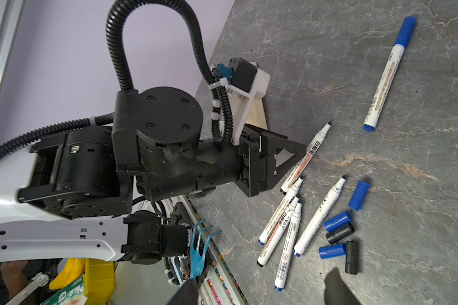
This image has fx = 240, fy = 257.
Query: Should a centred tool travel towards or away from the left side of the frame to grab the black cap seen at <346, 230>?
Result: away from
Query: Viewing the camera frame correctly, on which side of the gripper is the blue pen cap seen at <329, 251>, right or left?
Result: right
